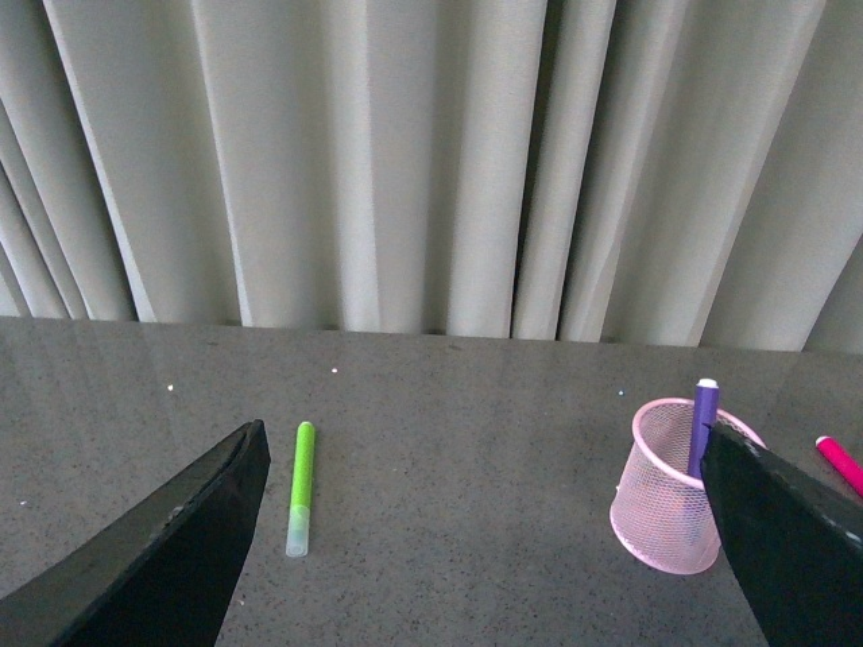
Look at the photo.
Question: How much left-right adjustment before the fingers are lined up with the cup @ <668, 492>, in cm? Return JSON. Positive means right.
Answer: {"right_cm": 15}

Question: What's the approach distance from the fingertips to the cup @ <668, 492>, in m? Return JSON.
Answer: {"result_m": 0.18}

